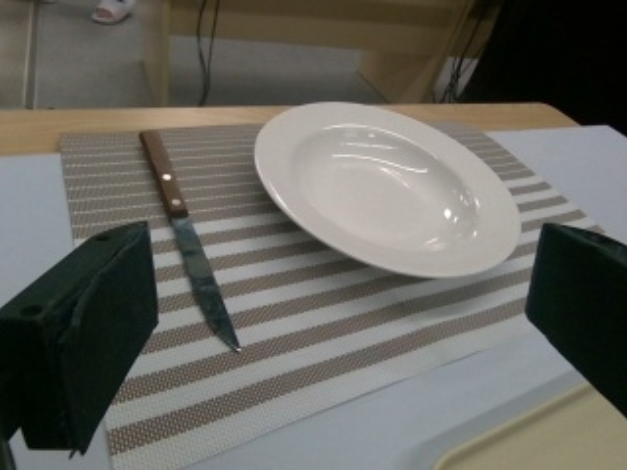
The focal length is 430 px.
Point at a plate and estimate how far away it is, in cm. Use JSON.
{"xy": [386, 185], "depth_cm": 36.8}
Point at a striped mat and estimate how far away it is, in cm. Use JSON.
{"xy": [324, 314], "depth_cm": 26.6}
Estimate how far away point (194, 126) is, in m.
0.43
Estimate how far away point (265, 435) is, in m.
0.21
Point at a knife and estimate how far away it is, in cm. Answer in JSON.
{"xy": [187, 251], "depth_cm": 27.4}
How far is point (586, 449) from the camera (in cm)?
23.4
